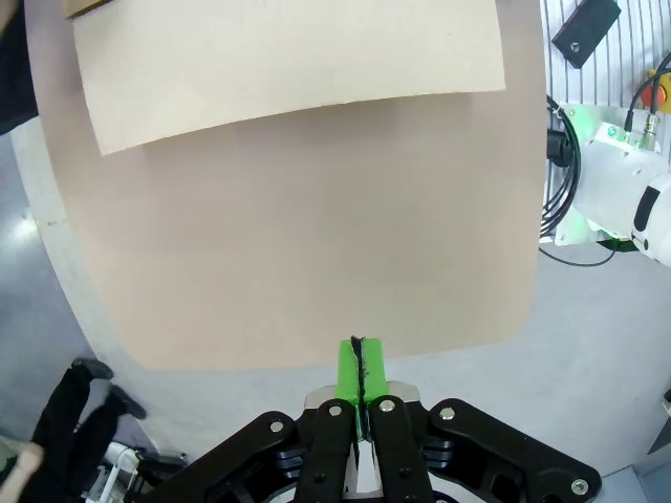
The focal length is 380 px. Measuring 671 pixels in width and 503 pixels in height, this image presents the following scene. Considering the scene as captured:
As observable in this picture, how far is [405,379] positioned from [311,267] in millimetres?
1368

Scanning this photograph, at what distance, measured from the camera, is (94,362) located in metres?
1.733

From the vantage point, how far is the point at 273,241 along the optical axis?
428 mm

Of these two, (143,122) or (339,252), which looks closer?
(143,122)

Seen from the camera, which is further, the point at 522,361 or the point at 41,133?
the point at 522,361

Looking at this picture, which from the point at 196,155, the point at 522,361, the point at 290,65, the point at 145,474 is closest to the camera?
the point at 290,65

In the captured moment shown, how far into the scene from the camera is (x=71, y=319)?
1623 millimetres

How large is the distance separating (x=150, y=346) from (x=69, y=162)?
0.286 meters

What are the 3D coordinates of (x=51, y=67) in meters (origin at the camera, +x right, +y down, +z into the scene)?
(-0.337, -0.226, 0.325)

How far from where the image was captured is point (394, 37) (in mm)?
237

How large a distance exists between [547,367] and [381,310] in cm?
160.0

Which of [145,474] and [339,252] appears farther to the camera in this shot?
[145,474]

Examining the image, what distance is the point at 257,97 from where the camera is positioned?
0.259m

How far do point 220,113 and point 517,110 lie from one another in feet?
0.983

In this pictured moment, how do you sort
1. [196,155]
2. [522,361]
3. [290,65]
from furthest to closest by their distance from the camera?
1. [522,361]
2. [196,155]
3. [290,65]

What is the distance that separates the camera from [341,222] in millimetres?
416

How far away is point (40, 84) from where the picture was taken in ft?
1.090

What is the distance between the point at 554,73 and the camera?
17.91 inches

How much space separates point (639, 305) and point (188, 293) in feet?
6.510

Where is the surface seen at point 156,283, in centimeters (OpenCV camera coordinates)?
(-22.9, 3.7, 45.8)

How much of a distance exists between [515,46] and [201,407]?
6.717 ft

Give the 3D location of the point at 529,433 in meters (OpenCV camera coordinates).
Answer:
(1.191, 1.073, 1.890)

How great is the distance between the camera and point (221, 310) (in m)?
0.474
